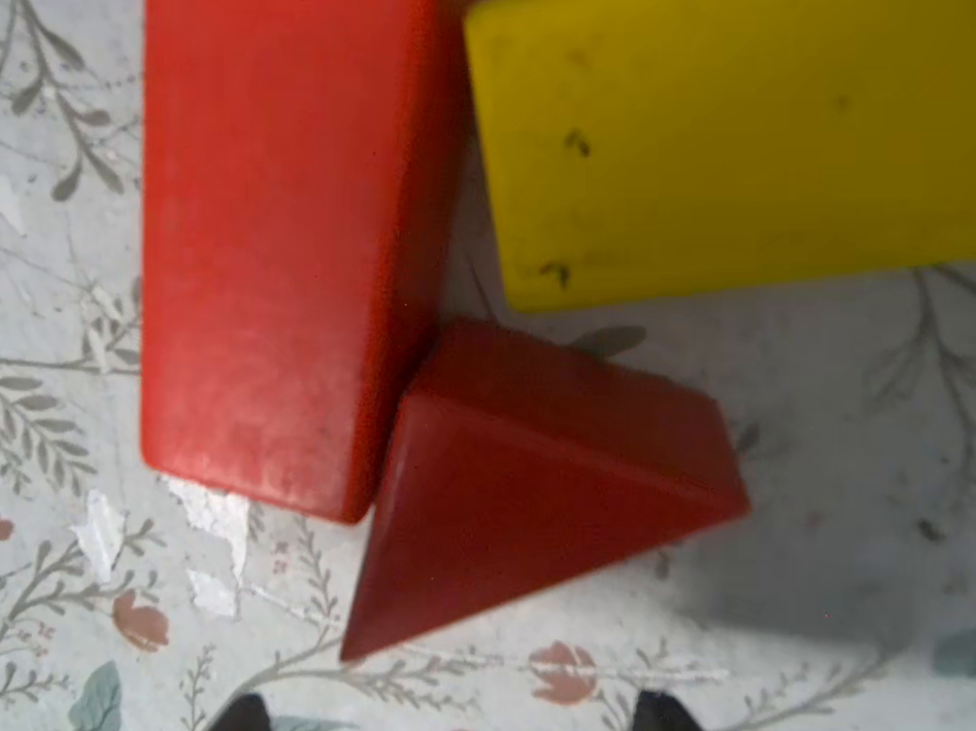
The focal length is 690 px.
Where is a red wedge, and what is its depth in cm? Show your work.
Position in the image: (530, 487)
Endpoints: (450, 319), (551, 587)
Span in the image = √((551 - 450)² + (587 - 319)²) = 286 px
Real span ≈ 3.5 cm
Distance from the camera = focal length · real span / span in the image = 690 · 3.5 / 286 = 8.4 cm
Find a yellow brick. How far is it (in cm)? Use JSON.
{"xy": [852, 70], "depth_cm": 6.0}
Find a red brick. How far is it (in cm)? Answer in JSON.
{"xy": [285, 195], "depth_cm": 7.2}
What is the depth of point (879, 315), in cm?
9.1
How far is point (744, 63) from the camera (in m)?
0.06
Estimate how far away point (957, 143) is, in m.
0.06
